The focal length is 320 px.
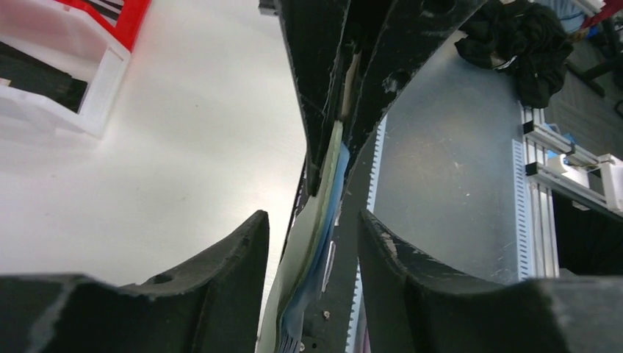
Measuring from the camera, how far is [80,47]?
382 millimetres

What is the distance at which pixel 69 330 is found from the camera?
0.109 ft

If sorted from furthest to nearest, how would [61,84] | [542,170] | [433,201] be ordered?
[542,170] → [433,201] → [61,84]

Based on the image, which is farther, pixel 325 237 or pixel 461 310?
pixel 325 237

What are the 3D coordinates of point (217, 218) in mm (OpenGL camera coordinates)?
(-129, -53, -412)

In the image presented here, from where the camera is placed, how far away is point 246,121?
0.469m

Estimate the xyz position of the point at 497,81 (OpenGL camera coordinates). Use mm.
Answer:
(446, 237, -776)

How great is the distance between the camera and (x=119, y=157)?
38.6cm

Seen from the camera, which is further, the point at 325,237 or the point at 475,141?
the point at 475,141

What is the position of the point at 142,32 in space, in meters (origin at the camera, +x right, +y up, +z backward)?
(-0.246, 0.204, -0.444)

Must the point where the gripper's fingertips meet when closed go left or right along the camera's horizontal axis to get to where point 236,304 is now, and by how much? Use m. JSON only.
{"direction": "left", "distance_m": 0.020}

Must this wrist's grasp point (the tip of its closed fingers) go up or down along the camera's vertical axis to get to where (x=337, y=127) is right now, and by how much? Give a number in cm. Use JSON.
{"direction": "up", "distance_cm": 3.8}

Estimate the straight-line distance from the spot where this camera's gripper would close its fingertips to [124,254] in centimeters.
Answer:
30.9

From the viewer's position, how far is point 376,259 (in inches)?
4.00

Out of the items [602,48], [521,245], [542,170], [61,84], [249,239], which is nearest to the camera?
[249,239]

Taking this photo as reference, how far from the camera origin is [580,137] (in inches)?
102.00

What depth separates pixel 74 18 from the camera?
343 mm

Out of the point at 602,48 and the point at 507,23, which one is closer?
the point at 507,23

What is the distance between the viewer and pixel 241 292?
92 millimetres

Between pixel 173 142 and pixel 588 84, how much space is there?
3.867 metres

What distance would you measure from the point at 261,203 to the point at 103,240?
19.0 cm

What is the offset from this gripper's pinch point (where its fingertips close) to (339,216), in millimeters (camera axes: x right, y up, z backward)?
(37, -40, -332)

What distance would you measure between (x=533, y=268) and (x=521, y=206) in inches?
5.05

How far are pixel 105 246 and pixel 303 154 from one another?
0.925ft

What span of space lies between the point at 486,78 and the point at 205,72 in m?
0.649

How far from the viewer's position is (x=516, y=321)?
0.037 meters

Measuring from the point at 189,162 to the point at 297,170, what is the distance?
6.01 inches
